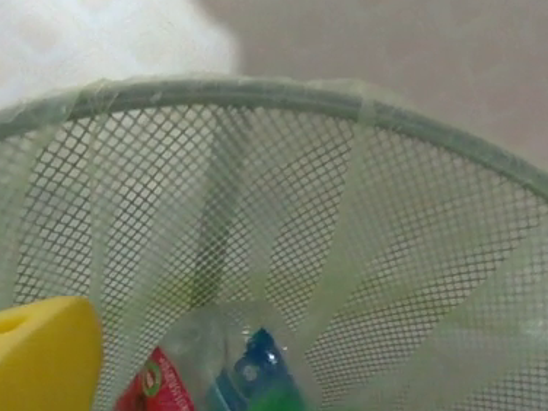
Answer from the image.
<question>Estimate how far from the lens the surface at 147,302 is. Tell me briefly.</question>
<answer>Somewhere near 220 millimetres.</answer>
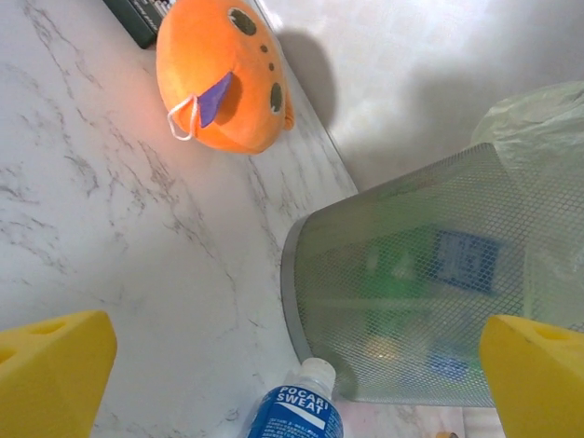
<question>Estimate how far from the lens the surface at 411,307 is. Tell me briefly.</question>
<answer>Somewhere near 274 millimetres.</answer>
